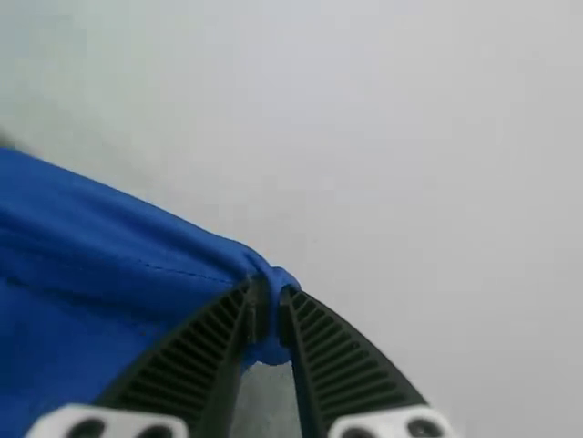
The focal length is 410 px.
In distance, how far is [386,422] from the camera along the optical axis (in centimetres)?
7.2

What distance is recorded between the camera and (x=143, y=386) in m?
0.08

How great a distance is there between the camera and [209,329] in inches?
4.04

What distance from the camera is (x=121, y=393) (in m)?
0.08

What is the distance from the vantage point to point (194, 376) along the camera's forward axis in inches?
3.49

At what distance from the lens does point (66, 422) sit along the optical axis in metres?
0.07

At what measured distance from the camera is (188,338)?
100 millimetres

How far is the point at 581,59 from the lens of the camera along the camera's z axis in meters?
0.30

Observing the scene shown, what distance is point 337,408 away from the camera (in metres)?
0.08
